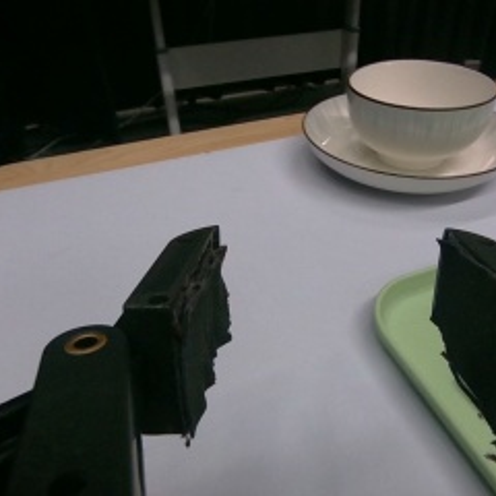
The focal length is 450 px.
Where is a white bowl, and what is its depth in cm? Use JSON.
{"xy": [416, 96], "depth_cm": 39.1}
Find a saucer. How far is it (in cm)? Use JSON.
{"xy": [412, 180], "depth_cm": 31.7}
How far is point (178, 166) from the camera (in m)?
0.40
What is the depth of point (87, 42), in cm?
143.7
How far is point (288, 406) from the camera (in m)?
0.21
